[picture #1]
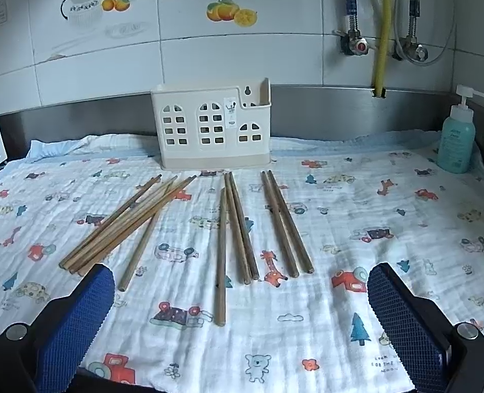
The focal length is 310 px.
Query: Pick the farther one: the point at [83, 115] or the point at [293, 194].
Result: the point at [83, 115]
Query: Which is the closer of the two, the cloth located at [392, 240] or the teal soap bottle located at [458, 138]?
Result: the cloth
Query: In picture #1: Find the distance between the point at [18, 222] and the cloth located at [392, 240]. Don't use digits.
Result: five hundred thirty-two millimetres
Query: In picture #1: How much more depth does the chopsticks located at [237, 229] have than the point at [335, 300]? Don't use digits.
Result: ninety-seven millimetres
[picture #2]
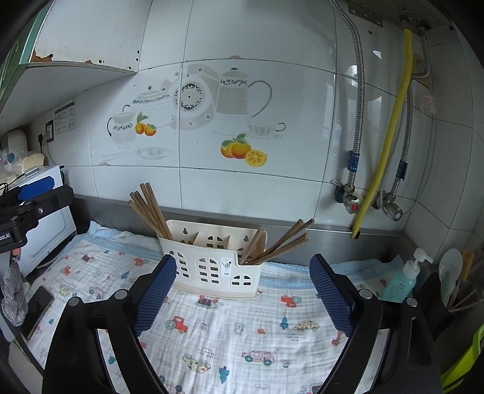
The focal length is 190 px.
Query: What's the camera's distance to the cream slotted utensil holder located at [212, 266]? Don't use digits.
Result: three hundred sixteen millimetres
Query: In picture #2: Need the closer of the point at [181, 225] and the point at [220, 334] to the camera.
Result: the point at [220, 334]
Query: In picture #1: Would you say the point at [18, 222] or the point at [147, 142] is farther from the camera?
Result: the point at [147, 142]
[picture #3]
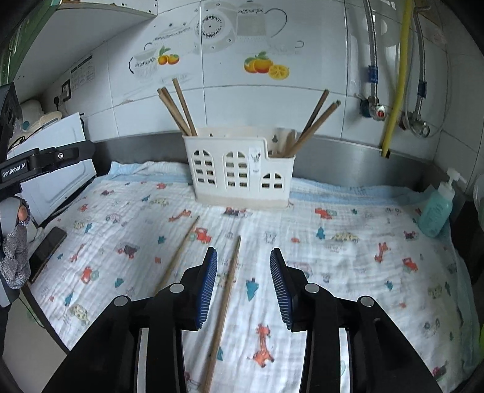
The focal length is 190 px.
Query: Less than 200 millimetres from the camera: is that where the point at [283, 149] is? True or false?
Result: false
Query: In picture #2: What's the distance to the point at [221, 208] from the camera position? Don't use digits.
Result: four hundred forty-eight millimetres
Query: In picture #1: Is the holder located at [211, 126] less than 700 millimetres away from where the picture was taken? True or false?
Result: true
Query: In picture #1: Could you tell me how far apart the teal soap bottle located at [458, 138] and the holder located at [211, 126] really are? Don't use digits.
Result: four hundred thirty-nine millimetres
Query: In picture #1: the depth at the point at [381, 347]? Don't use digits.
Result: two hundred twenty-one millimetres
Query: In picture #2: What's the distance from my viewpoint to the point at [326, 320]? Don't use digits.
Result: three hundred millimetres
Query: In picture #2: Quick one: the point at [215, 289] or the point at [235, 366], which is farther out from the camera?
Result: the point at [215, 289]
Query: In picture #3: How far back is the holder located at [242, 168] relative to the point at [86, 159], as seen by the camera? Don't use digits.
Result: one hundred eighty-nine millimetres
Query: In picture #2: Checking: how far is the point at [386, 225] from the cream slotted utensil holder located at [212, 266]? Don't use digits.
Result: four hundred seventy-six millimetres
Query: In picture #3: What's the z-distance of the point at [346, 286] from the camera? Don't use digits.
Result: two hundred fourteen millimetres
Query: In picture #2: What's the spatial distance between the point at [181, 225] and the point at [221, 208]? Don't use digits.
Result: one hundred twenty millimetres
